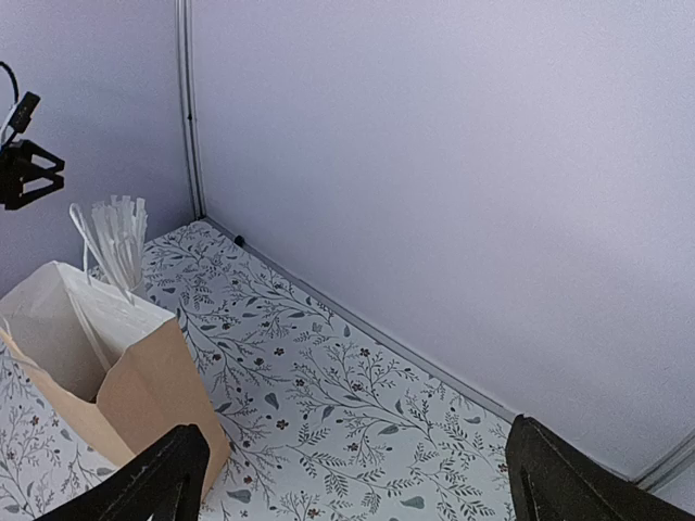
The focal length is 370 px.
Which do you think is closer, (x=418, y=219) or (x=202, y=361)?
(x=418, y=219)

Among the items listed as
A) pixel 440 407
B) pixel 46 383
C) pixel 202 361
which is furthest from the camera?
pixel 202 361

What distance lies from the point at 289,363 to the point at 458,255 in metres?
0.319

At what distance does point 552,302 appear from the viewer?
1.394ft

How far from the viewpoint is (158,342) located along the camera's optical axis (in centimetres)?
28.0

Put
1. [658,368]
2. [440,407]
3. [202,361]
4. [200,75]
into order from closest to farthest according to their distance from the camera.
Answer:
[658,368]
[440,407]
[202,361]
[200,75]

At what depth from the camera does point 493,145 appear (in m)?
0.404

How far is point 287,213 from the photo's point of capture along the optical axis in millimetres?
725

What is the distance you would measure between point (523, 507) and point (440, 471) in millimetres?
432

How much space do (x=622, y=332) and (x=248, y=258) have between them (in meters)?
0.733

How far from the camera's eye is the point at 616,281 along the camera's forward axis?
0.356m

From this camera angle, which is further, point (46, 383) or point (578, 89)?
point (578, 89)

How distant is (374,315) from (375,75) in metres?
0.409

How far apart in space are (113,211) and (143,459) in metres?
0.584

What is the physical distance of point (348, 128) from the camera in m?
0.540

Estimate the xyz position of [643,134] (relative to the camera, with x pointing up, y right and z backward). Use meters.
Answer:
(0.126, 0.299, -0.279)

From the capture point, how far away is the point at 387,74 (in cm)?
45.7

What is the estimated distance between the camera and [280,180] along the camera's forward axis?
699mm

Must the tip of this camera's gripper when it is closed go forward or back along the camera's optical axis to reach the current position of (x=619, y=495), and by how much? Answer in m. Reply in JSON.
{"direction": "back", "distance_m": 0.044}

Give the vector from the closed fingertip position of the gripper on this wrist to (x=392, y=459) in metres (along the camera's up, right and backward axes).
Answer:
(-0.227, 0.059, -0.365)

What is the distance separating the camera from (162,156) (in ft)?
2.766

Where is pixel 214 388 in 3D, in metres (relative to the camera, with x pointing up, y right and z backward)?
(-0.205, -0.212, -0.533)

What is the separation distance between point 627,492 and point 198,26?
0.952m

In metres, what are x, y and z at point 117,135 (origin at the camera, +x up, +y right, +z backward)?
(0.289, -0.543, -0.721)

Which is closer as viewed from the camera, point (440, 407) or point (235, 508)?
point (235, 508)

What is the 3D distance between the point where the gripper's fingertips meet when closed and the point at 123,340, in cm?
38.0

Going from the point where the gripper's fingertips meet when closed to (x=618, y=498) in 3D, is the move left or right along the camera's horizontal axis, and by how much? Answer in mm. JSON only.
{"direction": "right", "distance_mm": 52}
